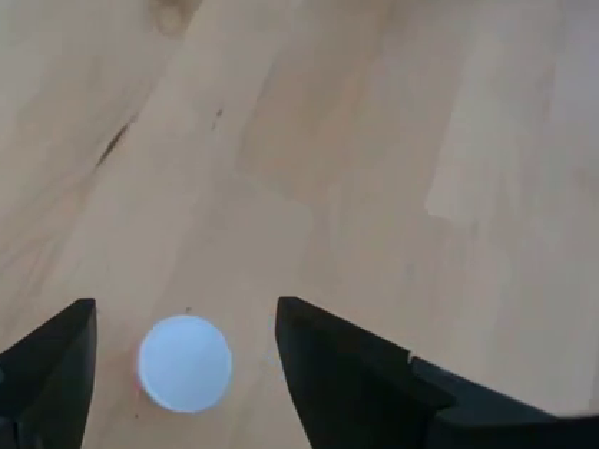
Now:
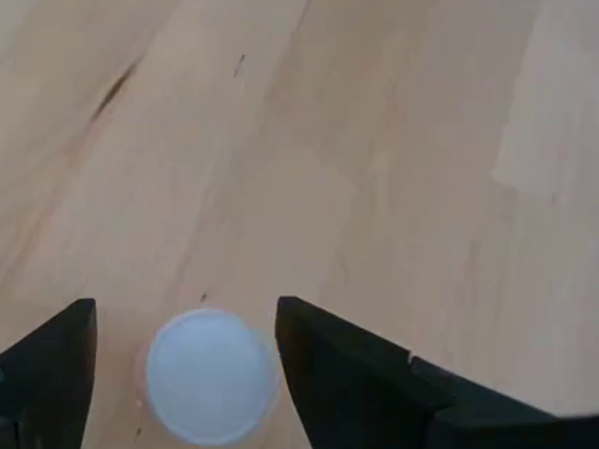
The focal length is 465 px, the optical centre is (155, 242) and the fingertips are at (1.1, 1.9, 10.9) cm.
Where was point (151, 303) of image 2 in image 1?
[144, 311]
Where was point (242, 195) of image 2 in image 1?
[218, 225]
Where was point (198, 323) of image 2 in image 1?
[178, 325]
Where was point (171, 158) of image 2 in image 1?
[160, 196]
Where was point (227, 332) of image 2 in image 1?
[200, 331]
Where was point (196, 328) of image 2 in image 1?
[176, 329]
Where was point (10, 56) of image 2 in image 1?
[30, 115]
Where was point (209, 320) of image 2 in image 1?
[186, 323]
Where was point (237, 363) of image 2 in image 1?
[209, 356]
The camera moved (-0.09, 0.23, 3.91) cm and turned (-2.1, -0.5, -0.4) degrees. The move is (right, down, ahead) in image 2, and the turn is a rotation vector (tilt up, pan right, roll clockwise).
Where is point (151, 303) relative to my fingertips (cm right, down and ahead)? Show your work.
Match in image 1: (144, 311)
Lens distortion: small
With the camera's turn undone = (144, 311) rotated by (2.1, 0.5, 0.4) degrees = (148, 294)
Parallax in y = 294 - 303 = -9 px, too small to triangulate
Depth by eye: about 15.5 cm
Right of the camera = (x - centre x) * depth / focal length = (151 - 155) * 15.5 / 465 = -0.1 cm
Down from the camera = (y - centre y) * depth / focal length = (303 - 242) * 15.5 / 465 = 2.0 cm
From the fingertips = (right, down, depth) - fingertips = (-0.1, 2.0, 15.5) - (1.1, 1.9, 10.9) = (-1.2, 0.1, 4.6) cm
Between the fingers? no
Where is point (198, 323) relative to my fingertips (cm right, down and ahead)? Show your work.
Match in image 1: (178, 325)
Lens distortion: small, but the parallax is too slight for a reliable depth
Depth by eye: about 9.3 cm
Right of the camera = (x - centre x) * depth / focal length = (198 - 155) * 9.3 / 465 = 0.9 cm
Down from the camera = (y - centre y) * depth / focal length = (323 - 242) * 9.3 / 465 = 1.6 cm
From the fingertips = (right, down, depth) - fingertips = (0.9, 1.6, 9.3) - (1.1, 1.9, 10.9) = (-0.2, -0.3, -1.6) cm
Between the fingers? yes
